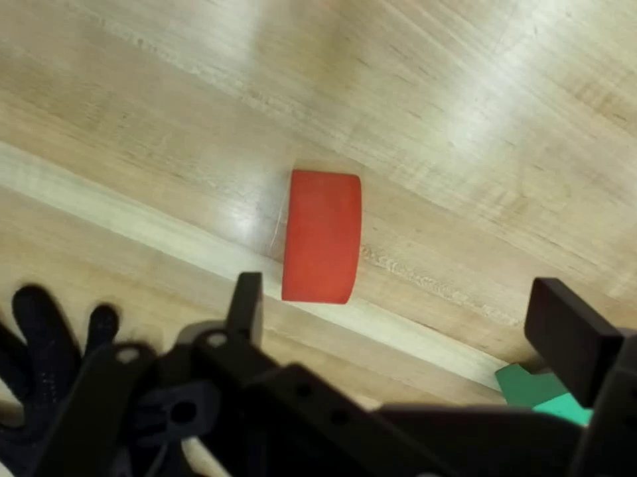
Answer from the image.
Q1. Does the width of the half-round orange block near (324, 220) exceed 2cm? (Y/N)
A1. Y

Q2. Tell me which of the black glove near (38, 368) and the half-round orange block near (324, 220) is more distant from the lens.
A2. black glove

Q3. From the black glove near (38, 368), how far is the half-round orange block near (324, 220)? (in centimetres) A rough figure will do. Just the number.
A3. 22

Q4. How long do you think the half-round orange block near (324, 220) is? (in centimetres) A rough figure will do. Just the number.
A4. 7

